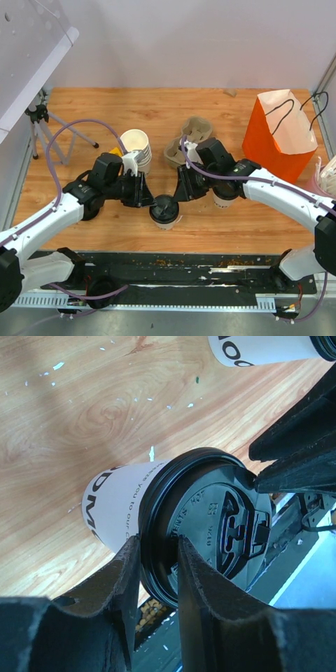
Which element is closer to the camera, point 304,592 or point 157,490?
point 157,490

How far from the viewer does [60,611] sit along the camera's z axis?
3.4 cm

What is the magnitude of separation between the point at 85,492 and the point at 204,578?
6.39 inches

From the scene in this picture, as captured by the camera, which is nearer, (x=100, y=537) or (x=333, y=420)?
(x=333, y=420)

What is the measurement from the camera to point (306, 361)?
1.298 ft

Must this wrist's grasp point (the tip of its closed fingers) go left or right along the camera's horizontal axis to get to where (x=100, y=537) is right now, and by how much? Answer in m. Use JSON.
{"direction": "left", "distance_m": 0.041}

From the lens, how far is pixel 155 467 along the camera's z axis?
6.67 inches

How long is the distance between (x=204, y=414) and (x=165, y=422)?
4.9cm

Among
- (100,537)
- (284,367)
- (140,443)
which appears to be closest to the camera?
(100,537)

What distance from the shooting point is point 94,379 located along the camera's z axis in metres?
0.23

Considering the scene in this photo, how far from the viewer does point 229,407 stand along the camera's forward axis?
321 millimetres

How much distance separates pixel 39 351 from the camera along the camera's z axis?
20.2cm

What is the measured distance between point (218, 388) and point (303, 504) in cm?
22.5

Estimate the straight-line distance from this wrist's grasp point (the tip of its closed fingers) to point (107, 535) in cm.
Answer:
5.0

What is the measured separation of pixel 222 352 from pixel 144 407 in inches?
3.84

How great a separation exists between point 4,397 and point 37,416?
2.3 cm

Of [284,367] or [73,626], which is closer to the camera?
[73,626]

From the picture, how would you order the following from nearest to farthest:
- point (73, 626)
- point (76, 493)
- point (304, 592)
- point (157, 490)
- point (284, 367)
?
point (73, 626), point (157, 490), point (76, 493), point (284, 367), point (304, 592)

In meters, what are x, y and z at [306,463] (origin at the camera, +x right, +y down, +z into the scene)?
(0.061, -0.018, 0.136)

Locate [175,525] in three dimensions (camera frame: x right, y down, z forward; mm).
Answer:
(3, 10, 143)

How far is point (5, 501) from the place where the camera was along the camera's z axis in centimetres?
20.3

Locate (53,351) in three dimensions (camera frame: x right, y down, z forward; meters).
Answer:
(-0.080, -0.106, 0.208)

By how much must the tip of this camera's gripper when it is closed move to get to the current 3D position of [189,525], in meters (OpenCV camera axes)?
(0.015, -0.008, 0.001)

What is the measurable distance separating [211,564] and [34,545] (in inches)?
5.22

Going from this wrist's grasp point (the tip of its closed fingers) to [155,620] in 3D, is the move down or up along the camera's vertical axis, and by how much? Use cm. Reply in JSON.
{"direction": "down", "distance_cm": 10.3}

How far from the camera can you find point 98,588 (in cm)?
8.2

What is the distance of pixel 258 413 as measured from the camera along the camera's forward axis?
35.2 centimetres
